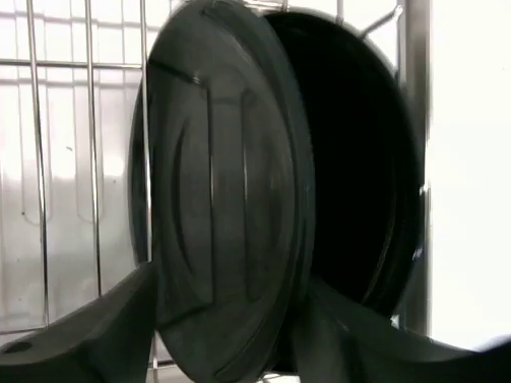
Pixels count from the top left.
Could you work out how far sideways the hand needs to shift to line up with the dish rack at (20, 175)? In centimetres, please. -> Left by 11.1 cm
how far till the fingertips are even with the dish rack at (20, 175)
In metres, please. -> 0.078 m
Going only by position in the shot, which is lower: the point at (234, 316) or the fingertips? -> The point at (234, 316)
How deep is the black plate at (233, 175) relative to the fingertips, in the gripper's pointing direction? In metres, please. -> 0.021 m
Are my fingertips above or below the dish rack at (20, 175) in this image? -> Below
